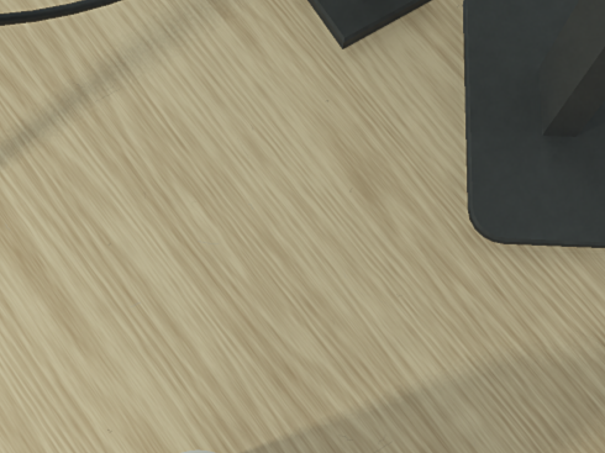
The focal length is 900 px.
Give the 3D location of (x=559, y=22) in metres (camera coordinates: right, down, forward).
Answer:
(0.197, -0.156, 0.697)

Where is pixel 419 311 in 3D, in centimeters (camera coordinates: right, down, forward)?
(8.2, 6.0, 63.2)

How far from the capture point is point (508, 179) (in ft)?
2.149

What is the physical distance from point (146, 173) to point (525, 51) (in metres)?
0.300

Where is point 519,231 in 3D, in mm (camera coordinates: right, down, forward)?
(154, 4, 643)

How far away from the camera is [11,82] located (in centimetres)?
67.7

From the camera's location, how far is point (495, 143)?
0.664m

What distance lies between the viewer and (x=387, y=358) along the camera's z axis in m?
0.621

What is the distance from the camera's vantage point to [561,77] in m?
0.628

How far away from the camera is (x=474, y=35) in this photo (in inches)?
27.22

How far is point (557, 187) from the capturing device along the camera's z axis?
65.5 centimetres

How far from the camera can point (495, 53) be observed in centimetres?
68.7

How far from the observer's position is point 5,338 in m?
0.615
